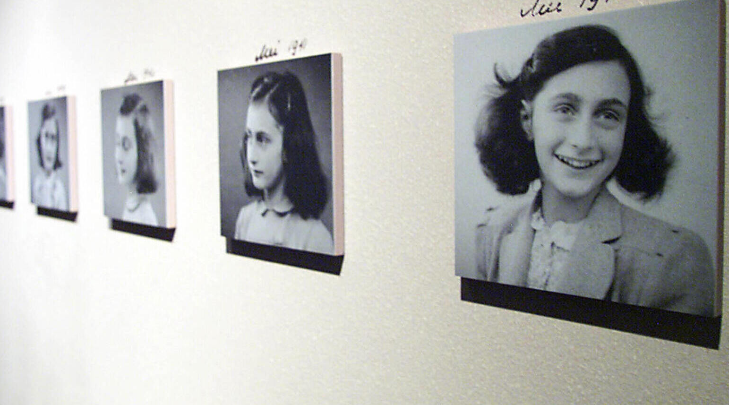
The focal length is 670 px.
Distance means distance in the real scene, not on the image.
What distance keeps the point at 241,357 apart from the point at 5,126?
185 centimetres

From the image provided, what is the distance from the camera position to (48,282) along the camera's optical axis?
105 inches

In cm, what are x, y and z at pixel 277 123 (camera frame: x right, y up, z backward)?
(-20, 18, -154)

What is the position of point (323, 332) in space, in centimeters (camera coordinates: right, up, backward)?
(-9, -30, -154)

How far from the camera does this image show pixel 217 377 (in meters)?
1.86

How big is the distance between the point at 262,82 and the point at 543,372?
2.92ft

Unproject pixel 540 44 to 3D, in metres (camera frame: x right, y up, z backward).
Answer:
(0.28, 0.25, -1.07)

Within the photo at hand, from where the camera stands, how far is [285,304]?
163 cm

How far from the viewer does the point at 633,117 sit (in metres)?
0.98

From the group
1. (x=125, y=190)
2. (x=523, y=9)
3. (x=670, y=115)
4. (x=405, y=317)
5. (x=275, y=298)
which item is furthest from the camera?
(x=125, y=190)

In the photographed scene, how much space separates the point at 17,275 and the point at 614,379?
2643 millimetres

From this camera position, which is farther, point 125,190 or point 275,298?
point 125,190

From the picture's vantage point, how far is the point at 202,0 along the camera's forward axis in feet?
5.91

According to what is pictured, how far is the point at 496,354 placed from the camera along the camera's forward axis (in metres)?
1.21

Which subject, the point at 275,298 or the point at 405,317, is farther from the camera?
the point at 275,298

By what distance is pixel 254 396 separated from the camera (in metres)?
1.74

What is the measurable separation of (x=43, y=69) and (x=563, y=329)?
231 centimetres

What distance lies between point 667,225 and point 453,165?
0.39m

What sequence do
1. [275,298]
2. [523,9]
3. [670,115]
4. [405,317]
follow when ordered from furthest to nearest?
[275,298] → [405,317] → [523,9] → [670,115]

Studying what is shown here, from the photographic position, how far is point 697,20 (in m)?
0.92

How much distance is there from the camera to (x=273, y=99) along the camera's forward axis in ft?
5.07

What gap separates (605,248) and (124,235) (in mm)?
1666

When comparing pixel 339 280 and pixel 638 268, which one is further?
pixel 339 280
